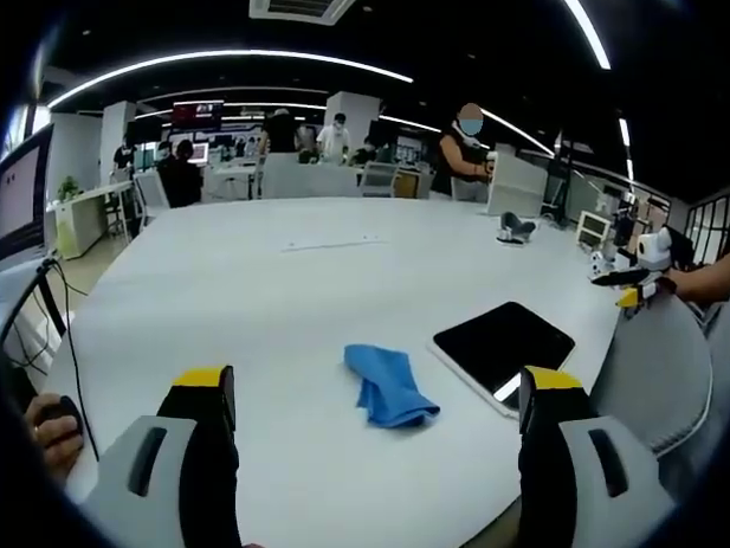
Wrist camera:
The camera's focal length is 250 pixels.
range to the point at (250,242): 0.603 m
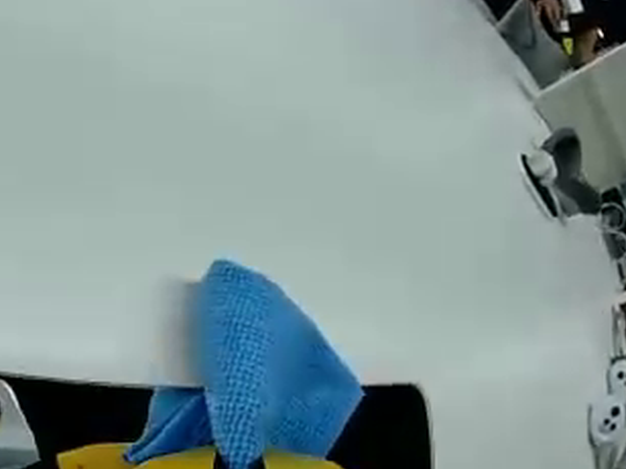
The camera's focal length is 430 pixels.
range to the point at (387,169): 0.274 m
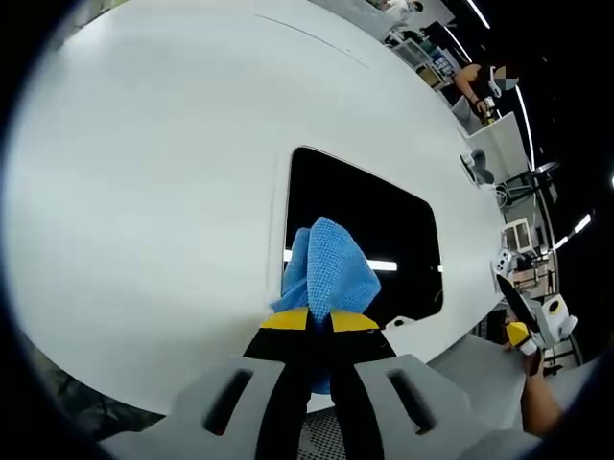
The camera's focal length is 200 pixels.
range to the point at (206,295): 0.109 m
